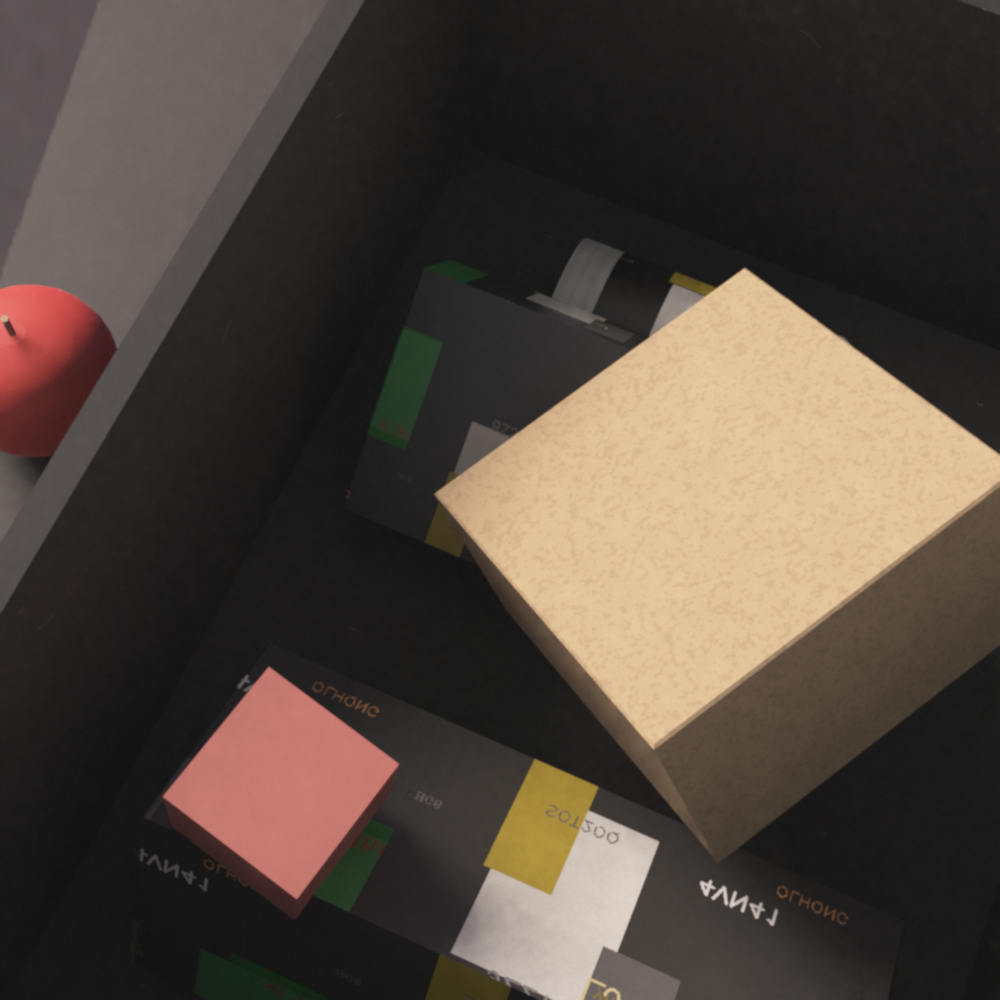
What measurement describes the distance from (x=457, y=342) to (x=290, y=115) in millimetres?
108

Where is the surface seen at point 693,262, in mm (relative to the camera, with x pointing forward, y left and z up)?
(632, -75, 92)

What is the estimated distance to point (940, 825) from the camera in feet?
1.80

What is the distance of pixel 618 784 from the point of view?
55.3cm

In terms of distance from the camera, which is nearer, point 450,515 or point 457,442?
point 450,515

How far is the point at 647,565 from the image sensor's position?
1.406 ft

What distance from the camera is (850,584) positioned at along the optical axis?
40.2 cm

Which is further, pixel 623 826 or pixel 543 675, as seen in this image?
pixel 543 675

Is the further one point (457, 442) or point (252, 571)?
point (252, 571)

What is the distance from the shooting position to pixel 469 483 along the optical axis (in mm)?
472

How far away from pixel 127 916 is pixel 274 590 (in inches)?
4.75

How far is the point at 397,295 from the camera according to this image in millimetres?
624

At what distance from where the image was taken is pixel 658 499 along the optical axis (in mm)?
442

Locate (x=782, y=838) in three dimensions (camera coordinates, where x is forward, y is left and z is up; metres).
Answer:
(0.547, -0.095, -0.114)

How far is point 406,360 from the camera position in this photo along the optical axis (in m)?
0.54

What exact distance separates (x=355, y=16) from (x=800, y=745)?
24.0 cm

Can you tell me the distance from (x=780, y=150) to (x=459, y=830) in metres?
0.26
